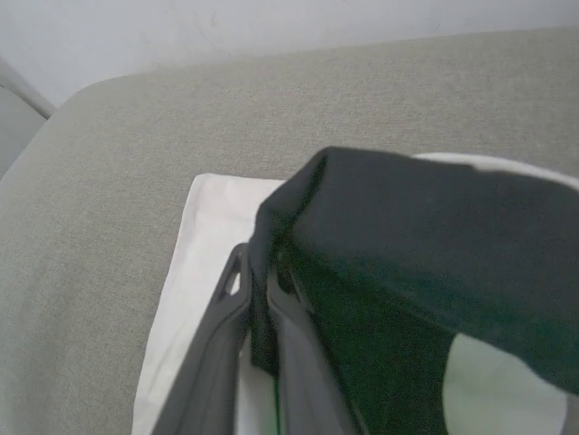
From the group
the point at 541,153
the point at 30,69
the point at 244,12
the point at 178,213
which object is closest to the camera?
the point at 541,153

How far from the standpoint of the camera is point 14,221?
1.225 ft

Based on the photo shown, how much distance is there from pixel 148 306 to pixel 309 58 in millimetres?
294

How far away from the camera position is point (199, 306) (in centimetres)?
21.8

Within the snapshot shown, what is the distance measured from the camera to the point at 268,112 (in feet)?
1.022

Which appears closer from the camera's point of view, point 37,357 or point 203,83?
point 37,357

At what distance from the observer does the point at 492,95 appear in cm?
24.6

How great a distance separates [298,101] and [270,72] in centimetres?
7.3

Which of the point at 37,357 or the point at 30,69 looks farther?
the point at 30,69

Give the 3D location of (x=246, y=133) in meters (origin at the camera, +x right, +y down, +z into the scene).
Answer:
(-0.041, -0.080, 0.305)

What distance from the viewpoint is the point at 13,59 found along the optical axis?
840 millimetres

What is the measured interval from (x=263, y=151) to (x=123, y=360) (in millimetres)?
198

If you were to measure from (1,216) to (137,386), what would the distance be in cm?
35.7

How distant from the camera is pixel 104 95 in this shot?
48.7 cm

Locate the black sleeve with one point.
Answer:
(434,238)

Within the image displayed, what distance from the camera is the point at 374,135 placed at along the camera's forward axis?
25.6 cm

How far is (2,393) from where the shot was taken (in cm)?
25.4

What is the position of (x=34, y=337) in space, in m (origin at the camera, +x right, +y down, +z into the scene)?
(-0.232, 0.110, 0.272)
